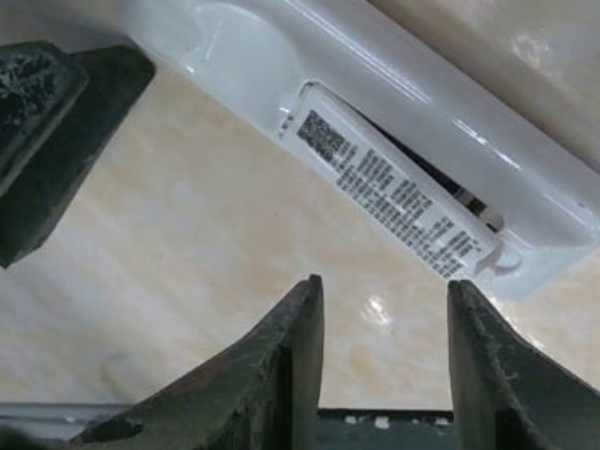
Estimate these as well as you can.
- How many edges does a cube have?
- twelve
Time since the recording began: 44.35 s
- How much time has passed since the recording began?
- 44.35 s
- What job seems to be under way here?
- fitting or removing a battery cover
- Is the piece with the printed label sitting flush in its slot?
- No, it is slightly ajar, with a dark gap along one side.
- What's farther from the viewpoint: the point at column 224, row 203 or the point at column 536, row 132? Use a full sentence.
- As for the point at column 224, row 203 and the point at column 536, row 132, the farther away is the point at column 224, row 203.
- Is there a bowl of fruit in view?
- no
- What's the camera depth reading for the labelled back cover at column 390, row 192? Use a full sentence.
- The labelled back cover at column 390, row 192 lies at roughly 16.3 cm from the camera.
